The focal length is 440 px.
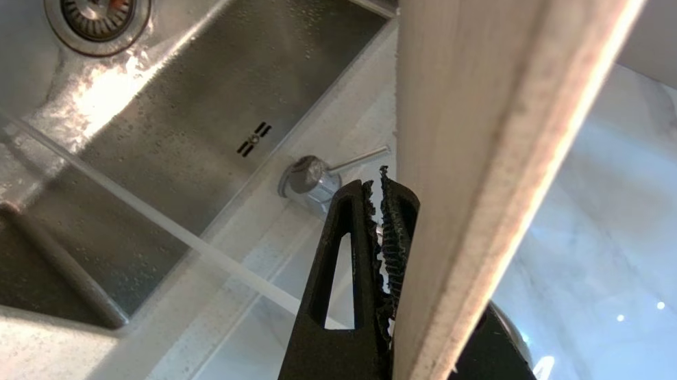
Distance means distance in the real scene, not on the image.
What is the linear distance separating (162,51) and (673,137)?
26.44 inches

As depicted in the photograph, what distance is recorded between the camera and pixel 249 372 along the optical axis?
1.662 feet

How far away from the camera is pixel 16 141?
1.524 ft

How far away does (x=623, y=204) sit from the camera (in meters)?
0.550

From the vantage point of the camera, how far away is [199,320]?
20.60 inches

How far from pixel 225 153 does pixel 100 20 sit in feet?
0.628

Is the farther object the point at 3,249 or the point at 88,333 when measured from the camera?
the point at 3,249

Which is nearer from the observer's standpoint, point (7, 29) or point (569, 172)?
point (7, 29)

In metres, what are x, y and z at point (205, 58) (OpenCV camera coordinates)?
(-0.172, -0.168, 0.569)

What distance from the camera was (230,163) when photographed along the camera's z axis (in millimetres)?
513

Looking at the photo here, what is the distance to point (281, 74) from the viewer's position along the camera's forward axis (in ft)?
1.819

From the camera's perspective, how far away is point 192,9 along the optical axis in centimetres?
56.4

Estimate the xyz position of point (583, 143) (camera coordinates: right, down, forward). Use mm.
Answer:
(325, -62, 588)

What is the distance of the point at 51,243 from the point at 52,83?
0.569 feet

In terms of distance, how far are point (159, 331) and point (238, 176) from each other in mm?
191

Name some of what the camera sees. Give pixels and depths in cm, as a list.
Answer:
- round drain [97, 0]: 46.5 cm

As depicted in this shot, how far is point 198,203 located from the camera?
49.7cm

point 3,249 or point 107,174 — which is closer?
point 3,249
